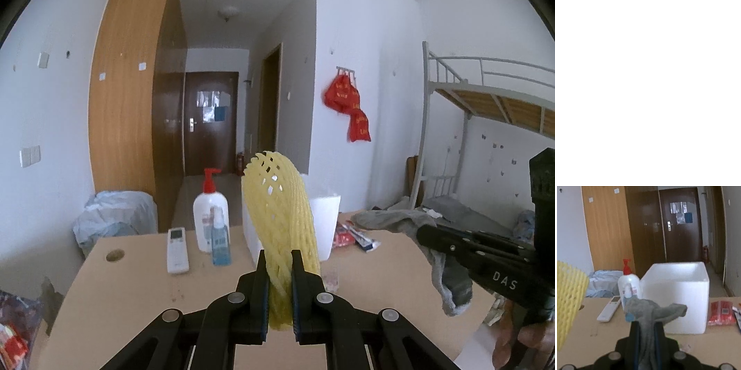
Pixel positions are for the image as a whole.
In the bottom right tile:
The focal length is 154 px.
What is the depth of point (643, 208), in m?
2.21
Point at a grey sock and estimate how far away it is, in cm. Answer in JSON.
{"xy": [646, 316], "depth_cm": 12.0}
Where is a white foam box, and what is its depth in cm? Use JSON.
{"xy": [680, 294], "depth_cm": 36.8}
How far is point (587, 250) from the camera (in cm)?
184.8
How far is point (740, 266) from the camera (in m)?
1.55
